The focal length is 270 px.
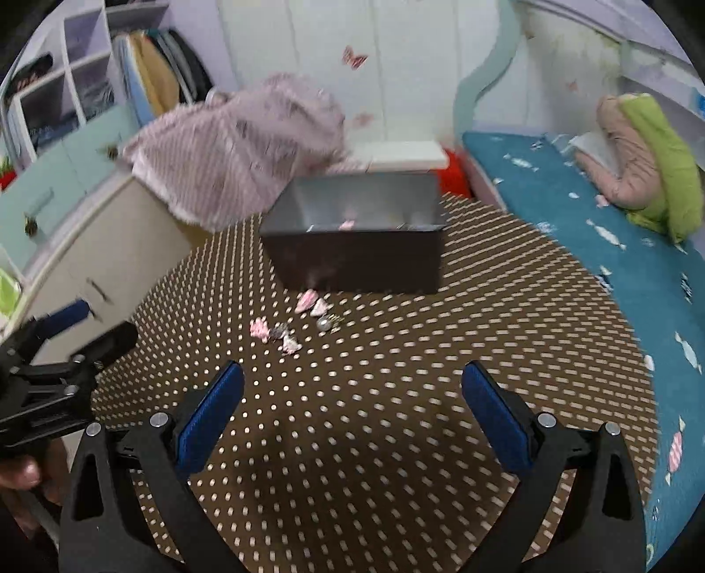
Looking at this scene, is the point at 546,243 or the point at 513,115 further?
the point at 513,115

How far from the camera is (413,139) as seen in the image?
4.218ft

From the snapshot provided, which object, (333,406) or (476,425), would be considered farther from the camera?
(333,406)

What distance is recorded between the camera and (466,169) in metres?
1.140

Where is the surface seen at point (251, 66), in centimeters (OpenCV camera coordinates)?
(-51.7, -113.1, 98.1)

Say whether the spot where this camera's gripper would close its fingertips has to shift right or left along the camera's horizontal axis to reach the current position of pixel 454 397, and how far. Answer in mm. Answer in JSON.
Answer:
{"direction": "right", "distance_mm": 66}

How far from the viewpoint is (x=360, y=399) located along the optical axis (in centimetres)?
17.1

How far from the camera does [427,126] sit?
3.987 ft

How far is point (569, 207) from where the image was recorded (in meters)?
0.698

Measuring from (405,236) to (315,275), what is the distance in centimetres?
8.3

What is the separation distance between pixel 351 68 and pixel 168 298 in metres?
1.329

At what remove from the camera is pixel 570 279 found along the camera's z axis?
0.653ft

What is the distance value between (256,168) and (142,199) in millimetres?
473

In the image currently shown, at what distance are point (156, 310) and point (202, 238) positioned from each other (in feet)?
2.750

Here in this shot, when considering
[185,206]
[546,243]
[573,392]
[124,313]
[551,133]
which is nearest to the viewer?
[573,392]

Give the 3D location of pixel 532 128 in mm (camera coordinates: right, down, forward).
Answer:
(1004, -884, 1069)

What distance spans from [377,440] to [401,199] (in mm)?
209

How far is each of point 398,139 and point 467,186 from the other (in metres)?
0.469

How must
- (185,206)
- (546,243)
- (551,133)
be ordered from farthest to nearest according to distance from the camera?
(551,133) → (185,206) → (546,243)

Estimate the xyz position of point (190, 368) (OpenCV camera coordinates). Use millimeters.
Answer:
(-142, 72, 201)

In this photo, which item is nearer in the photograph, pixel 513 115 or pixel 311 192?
pixel 311 192

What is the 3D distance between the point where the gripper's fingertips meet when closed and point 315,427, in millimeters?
68

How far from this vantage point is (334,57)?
0.967 meters

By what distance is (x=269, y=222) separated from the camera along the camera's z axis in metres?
0.208

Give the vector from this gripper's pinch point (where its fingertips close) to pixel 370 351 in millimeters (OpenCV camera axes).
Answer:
(12, 10, 64)

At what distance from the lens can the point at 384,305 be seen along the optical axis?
8.58 inches

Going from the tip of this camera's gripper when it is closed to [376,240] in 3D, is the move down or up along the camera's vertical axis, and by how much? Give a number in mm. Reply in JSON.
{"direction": "up", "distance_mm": 68}
